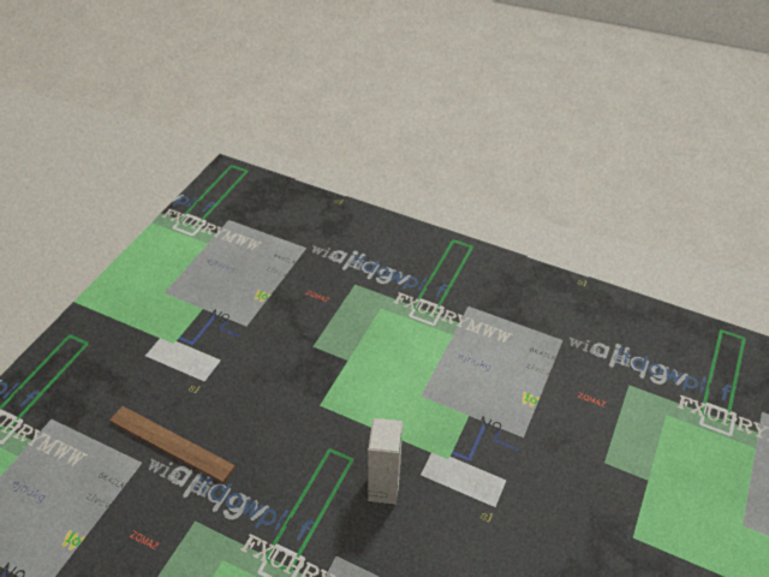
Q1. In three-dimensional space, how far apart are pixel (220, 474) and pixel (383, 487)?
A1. about 8.9 cm

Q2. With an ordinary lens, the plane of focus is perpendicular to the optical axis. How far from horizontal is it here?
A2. about 42 deg

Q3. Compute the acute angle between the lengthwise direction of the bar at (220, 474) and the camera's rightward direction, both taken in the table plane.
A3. about 28 deg

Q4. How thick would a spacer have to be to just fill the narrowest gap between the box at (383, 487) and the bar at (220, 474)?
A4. about 7.3 cm

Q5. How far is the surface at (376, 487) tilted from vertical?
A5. about 0 deg

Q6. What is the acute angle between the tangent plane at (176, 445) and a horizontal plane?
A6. about 0 deg

